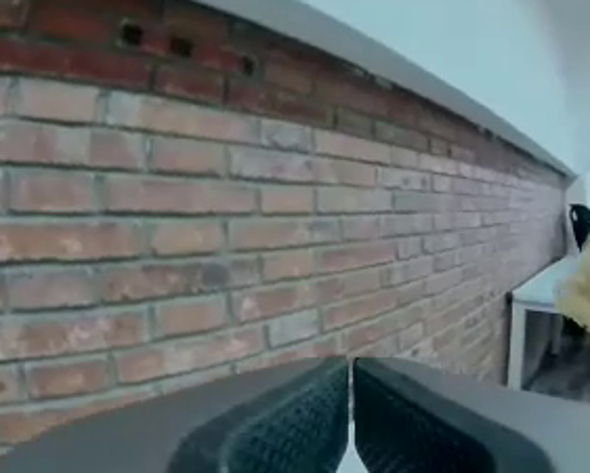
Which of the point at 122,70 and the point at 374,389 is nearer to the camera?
the point at 374,389

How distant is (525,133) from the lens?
1.042 meters

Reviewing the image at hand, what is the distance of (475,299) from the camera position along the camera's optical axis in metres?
1.033

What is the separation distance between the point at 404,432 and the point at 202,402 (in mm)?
57

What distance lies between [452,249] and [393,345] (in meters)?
0.384

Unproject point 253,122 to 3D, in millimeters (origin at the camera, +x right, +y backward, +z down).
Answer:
(-75, -519, -191)

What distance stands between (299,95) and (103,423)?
59.2 cm

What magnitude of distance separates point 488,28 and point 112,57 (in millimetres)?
1139

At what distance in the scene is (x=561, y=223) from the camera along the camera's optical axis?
2125mm

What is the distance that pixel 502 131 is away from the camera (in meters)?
1.007

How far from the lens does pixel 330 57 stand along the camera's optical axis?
0.609 m

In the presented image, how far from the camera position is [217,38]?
469 mm

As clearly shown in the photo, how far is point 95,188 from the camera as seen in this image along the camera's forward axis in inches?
15.44

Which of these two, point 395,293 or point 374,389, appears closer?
point 374,389

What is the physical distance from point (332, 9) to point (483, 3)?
2.860 ft

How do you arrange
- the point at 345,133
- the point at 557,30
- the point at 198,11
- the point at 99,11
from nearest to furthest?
1. the point at 99,11
2. the point at 198,11
3. the point at 345,133
4. the point at 557,30

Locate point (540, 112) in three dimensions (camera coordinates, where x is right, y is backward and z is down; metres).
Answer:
(1.242, -1.243, -0.621)

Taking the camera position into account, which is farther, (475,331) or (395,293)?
(475,331)

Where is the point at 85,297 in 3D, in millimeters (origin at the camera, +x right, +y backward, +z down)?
(-275, -389, 83)

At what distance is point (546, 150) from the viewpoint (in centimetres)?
130.3

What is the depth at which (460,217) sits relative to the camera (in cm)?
95.5

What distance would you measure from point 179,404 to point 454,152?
3.487 ft

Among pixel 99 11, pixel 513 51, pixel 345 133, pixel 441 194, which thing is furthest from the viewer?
pixel 513 51
